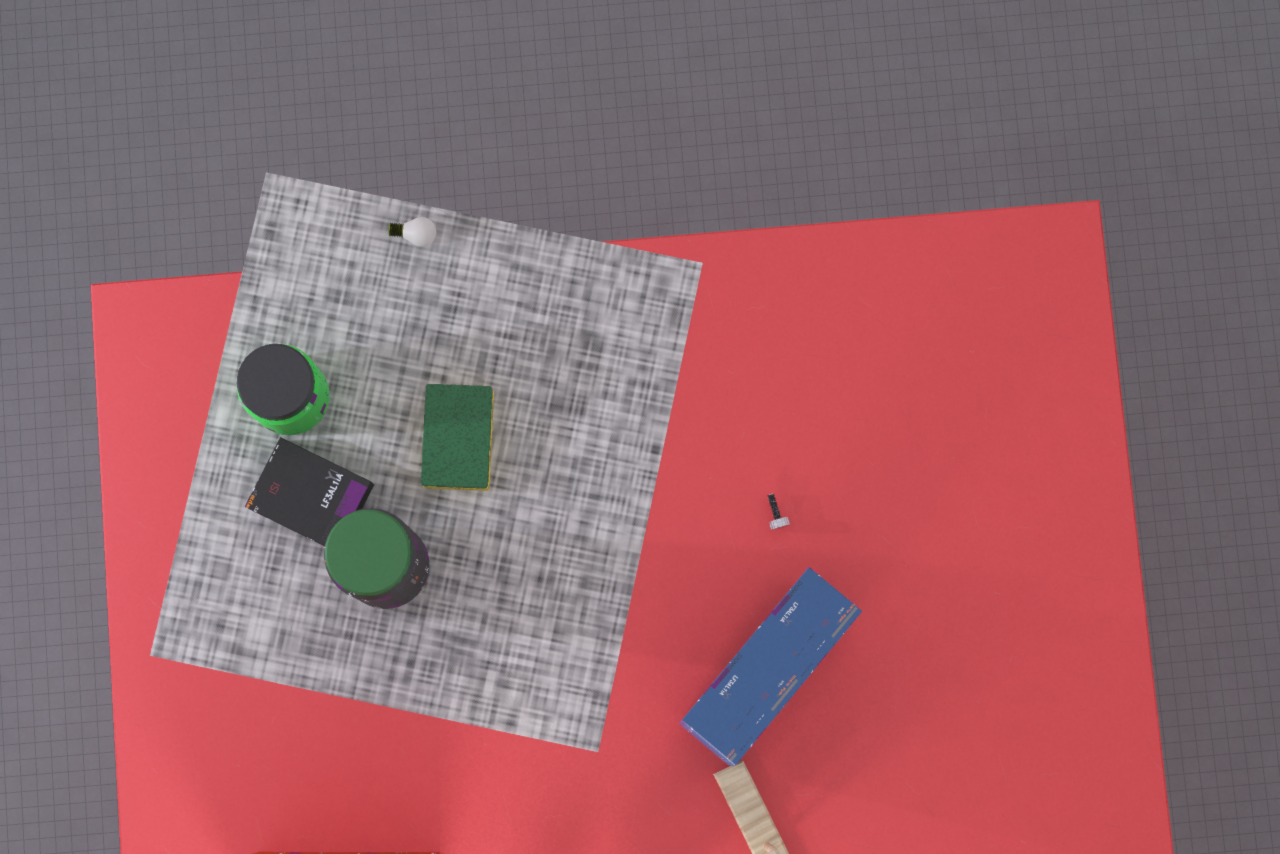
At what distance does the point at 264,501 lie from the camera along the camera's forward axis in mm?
2197

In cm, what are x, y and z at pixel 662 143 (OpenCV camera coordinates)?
(2.9, -37.2, 309.1)

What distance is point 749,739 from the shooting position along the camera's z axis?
1.994 m

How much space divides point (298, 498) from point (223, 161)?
101.2 cm

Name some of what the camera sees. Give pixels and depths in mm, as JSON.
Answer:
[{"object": "box", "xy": [306, 491], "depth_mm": 2198}, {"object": "jar", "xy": [376, 558], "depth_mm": 2065}]

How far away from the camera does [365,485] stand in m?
2.198

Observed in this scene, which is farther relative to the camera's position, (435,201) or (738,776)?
(435,201)

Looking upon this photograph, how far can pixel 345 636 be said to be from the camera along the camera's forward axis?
220.7cm

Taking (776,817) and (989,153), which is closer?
(776,817)

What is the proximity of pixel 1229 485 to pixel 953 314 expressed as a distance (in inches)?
36.26

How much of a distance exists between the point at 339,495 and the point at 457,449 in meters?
0.118

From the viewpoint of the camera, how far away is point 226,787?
2188 mm

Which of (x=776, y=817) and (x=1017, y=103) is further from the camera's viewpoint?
(x=1017, y=103)

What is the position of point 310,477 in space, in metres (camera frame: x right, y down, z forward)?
(-0.307, 0.047, 2.200)

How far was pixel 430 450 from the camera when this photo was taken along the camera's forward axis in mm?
2203

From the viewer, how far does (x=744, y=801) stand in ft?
7.125

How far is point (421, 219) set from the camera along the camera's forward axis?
2237mm

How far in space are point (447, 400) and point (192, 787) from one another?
430 mm
